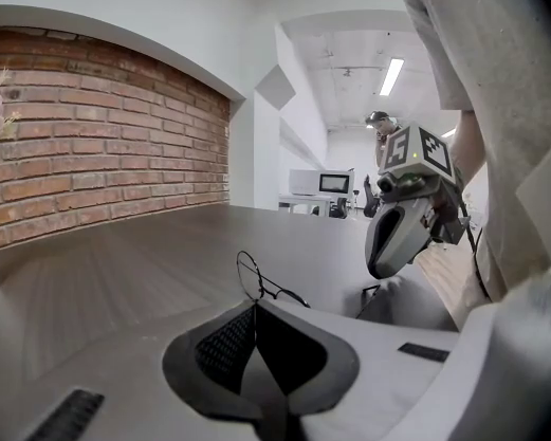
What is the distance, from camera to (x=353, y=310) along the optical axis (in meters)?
0.150

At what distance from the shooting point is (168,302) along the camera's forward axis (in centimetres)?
13.4

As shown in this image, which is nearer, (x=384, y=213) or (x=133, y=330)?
(x=133, y=330)

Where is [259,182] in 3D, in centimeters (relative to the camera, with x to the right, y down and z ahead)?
(-10.3, -25.6, 103.7)

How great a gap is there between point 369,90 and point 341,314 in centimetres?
435.0

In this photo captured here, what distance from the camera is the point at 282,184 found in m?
2.083

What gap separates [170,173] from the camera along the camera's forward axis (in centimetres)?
62.8

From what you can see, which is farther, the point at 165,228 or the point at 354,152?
the point at 354,152

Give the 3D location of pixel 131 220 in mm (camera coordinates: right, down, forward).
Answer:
(-526, 2, 448)

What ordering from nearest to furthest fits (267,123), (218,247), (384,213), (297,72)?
(384,213)
(218,247)
(267,123)
(297,72)

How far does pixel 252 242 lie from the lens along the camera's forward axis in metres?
0.325

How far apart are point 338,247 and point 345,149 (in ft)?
15.794

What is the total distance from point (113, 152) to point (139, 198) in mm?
205

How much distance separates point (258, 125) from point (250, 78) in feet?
1.074

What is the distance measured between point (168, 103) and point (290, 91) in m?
0.899

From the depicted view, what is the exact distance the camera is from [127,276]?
0.515 ft

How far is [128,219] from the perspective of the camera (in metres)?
0.454

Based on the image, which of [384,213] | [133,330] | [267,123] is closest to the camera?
[133,330]

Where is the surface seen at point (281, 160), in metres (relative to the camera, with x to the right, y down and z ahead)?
(0.091, -0.777, 1.974)

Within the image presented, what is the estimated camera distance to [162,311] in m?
0.121

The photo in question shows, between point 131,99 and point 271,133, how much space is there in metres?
0.907

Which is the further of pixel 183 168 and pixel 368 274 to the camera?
pixel 183 168

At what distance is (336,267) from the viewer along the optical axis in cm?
24.2
